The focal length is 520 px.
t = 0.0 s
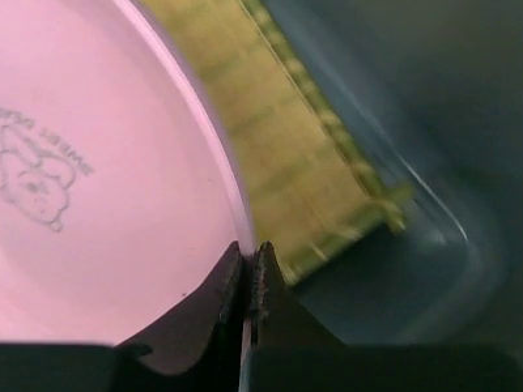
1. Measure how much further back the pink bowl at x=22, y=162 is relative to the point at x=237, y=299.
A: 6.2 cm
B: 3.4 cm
A
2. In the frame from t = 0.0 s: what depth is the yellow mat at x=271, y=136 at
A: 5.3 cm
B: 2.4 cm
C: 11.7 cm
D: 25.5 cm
D
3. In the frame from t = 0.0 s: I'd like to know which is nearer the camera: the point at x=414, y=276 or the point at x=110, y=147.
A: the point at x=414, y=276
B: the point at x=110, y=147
B
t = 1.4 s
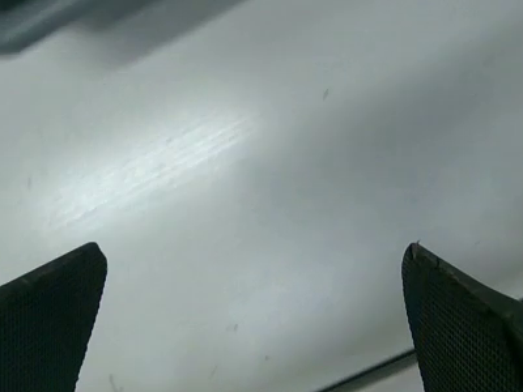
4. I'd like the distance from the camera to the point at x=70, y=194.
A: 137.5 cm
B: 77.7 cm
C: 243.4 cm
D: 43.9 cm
D
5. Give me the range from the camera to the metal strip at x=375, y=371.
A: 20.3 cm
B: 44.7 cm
B
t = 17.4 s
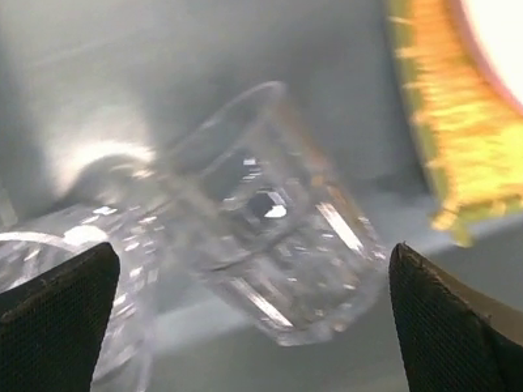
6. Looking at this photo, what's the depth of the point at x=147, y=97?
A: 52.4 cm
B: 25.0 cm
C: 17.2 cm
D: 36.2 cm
B
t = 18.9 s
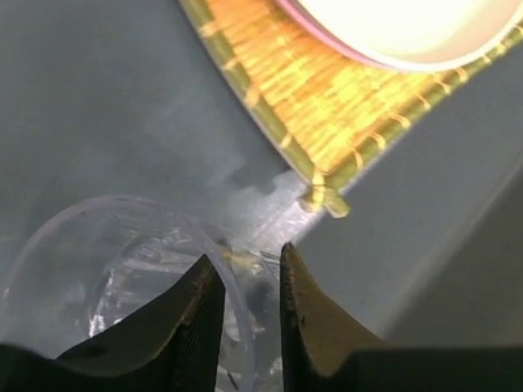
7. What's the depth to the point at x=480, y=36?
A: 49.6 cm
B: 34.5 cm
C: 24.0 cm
C
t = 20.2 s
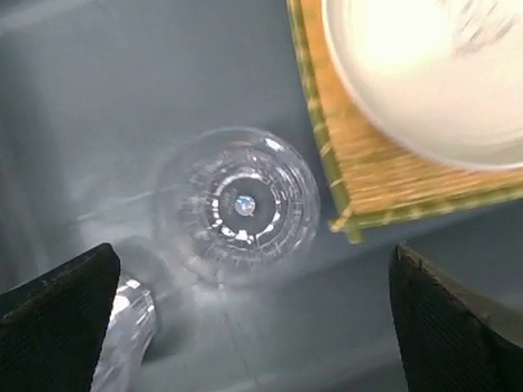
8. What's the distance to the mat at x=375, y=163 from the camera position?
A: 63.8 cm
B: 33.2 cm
B
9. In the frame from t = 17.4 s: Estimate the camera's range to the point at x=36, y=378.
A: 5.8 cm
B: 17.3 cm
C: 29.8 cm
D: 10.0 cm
D
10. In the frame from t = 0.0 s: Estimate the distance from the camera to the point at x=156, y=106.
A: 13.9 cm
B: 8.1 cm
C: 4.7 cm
A
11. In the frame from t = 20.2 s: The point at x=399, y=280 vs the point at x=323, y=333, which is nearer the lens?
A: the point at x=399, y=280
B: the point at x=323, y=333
A
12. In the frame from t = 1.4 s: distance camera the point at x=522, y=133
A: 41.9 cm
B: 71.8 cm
A
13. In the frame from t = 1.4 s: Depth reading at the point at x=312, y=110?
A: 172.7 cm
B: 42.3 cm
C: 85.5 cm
B
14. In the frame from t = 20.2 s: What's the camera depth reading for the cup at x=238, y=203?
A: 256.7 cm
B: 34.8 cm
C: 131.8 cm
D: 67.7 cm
B
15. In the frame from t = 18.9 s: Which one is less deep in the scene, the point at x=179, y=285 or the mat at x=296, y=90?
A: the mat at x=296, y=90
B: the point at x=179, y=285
B
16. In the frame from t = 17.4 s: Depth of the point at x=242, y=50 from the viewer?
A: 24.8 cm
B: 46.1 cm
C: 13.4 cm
A
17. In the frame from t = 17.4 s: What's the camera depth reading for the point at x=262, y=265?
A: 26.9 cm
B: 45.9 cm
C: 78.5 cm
A
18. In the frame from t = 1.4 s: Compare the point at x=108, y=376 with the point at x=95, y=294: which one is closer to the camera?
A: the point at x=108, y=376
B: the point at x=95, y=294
B
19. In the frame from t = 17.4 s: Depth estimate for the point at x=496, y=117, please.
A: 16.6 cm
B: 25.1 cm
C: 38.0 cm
B
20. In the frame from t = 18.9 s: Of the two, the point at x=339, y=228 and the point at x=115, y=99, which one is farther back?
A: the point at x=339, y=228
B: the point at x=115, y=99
A
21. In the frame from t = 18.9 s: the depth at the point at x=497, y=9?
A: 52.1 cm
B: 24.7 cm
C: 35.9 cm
B
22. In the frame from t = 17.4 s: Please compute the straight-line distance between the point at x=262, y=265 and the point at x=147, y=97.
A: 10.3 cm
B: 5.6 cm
A
